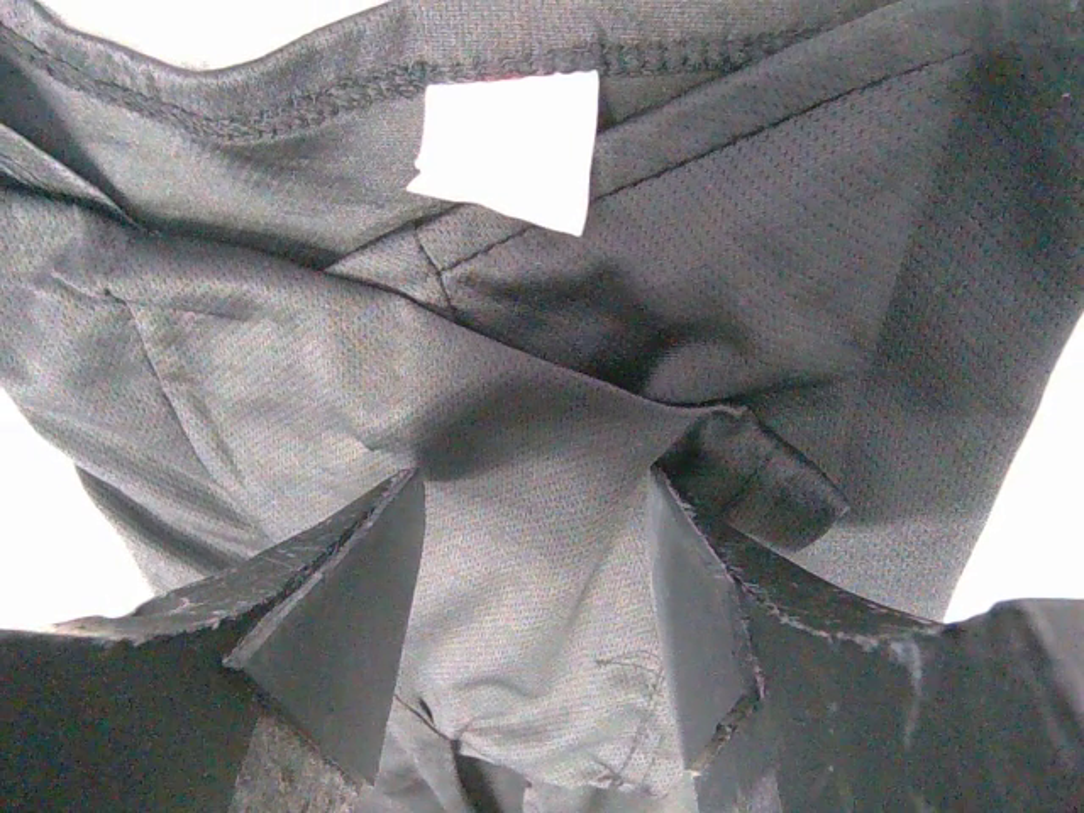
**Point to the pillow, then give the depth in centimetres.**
This photo doesn't show any pillow.

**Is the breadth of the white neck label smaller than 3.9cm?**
yes

